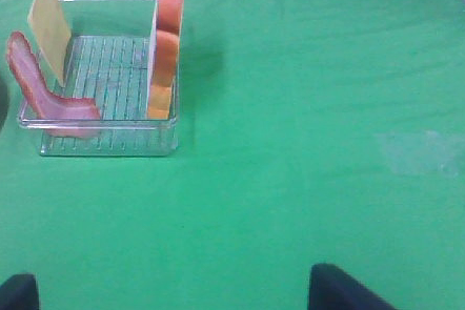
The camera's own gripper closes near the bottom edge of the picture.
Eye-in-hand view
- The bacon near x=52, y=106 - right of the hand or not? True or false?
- False.
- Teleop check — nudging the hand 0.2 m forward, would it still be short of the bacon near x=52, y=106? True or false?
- True.
